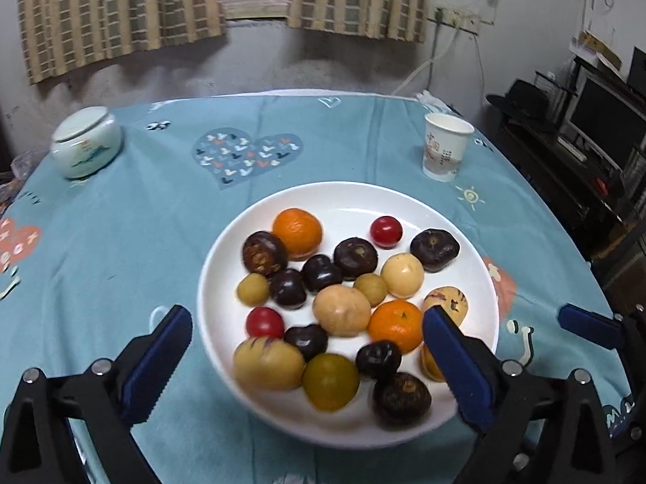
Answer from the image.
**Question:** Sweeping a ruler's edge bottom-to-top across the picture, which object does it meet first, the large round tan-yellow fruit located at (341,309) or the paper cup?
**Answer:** the large round tan-yellow fruit

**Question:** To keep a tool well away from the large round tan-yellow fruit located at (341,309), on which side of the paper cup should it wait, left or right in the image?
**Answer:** right

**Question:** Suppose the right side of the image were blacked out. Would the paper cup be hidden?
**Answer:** yes

